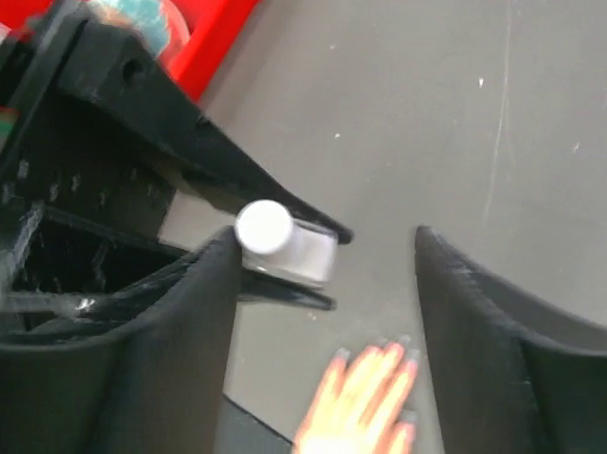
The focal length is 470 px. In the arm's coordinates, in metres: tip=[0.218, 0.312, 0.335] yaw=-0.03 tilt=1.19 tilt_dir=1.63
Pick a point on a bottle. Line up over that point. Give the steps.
Bottle: at (286, 248)
Spot straight below the gripper: (340, 244)
Gap right in the image: about -0.010 m
Gap up in the image: about -0.005 m
Image right, in the arm's axes = (cos(yaw), sin(yaw)) = (cos(-0.03), sin(-0.03)) = (1.000, -0.030)
Image up, in the arm's axes = (-sin(yaw), cos(yaw)) = (0.030, 1.000)
Move = gap right * image right + gap up * image up = -0.010 * (1.000, -0.030) + (-0.005) * (0.030, 1.000) = (-0.010, -0.005) m
Goal = tip + move = (0.218, 0.312) + (-0.010, -0.005) = (0.208, 0.307) m
Distance to move = sqrt((-0.010)^2 + (-0.005)^2) = 0.011 m
Already lined up (within 0.02 m)? 0.011 < 0.02, so yes
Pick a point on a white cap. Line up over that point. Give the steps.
White cap: at (265, 222)
Spot straight below the gripper: (340, 244)
Gap right in the image: about -0.014 m
Gap up in the image: about 0.001 m
Image right, in the arm's axes = (cos(yaw), sin(yaw)) = (cos(-0.03), sin(-0.03)) = (1.000, -0.030)
Image up, in the arm's axes = (-sin(yaw), cos(yaw)) = (0.030, 1.000)
Move = gap right * image right + gap up * image up = -0.014 * (1.000, -0.030) + 0.001 * (0.030, 1.000) = (-0.014, 0.001) m
Goal = tip + move = (0.218, 0.312) + (-0.014, 0.001) = (0.204, 0.313) m
Distance to move = sqrt((-0.014)^2 + 0.001^2) = 0.014 m
Already lined up (within 0.02 m)? 0.014 < 0.02, so yes
